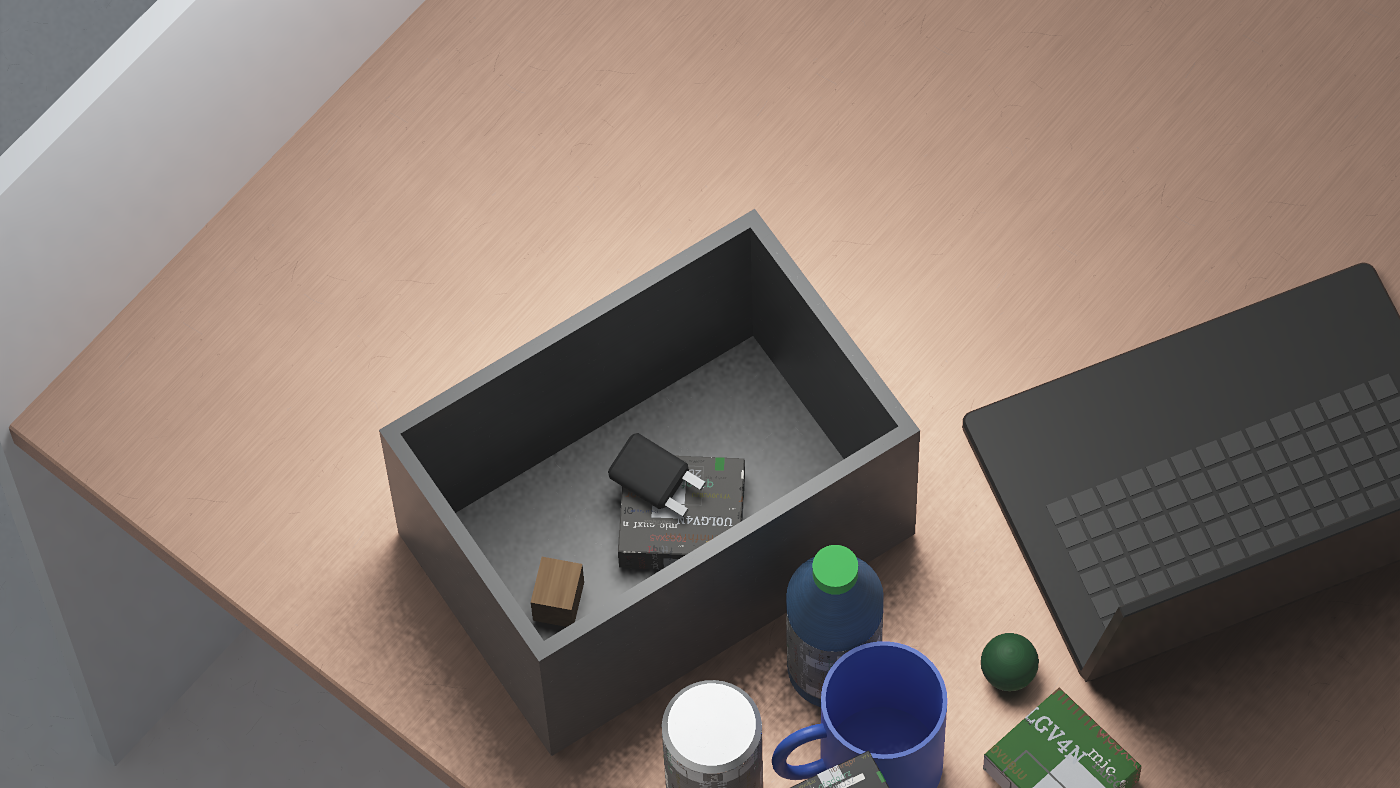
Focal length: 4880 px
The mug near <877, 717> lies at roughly 3.3 m from the camera.
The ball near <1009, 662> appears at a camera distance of 3.3 m.
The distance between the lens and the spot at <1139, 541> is 3.4 m.
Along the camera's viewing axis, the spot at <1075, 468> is 3.4 m out.
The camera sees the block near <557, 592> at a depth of 3.3 m.
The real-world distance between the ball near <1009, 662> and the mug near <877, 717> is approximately 0.1 m.
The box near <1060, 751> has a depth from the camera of 3.3 m.
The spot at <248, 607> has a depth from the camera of 3.4 m.
